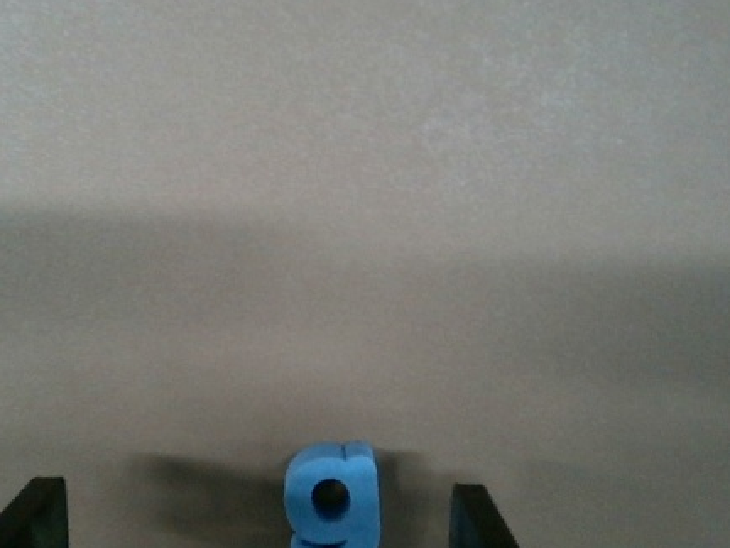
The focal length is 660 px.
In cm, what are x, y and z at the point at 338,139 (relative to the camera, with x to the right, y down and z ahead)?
(-0.7, -3.2, 15.7)

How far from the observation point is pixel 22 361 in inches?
6.22

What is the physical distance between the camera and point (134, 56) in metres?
0.150

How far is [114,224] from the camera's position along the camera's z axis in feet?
0.509

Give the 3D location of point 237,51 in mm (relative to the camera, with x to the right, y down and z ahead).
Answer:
(-30, -53, 152)

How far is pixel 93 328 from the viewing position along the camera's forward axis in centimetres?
15.9

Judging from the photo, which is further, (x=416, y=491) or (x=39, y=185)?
(x=416, y=491)

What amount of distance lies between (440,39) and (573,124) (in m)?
0.038

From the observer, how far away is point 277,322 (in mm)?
163

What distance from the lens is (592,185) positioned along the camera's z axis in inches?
6.50

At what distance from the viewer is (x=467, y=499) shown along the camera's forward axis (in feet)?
0.467

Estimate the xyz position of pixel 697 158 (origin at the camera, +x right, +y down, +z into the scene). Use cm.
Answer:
(8.0, -2.8, 16.6)

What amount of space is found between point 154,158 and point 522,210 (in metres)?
0.091

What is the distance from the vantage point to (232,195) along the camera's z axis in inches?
6.18

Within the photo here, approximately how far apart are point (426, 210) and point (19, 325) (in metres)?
0.106

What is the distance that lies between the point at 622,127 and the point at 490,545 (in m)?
0.102

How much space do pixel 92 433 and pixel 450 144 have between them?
116 mm

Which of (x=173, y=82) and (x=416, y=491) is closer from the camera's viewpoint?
(x=173, y=82)

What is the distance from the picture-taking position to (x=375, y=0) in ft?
0.503

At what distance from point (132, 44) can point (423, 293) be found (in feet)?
0.302
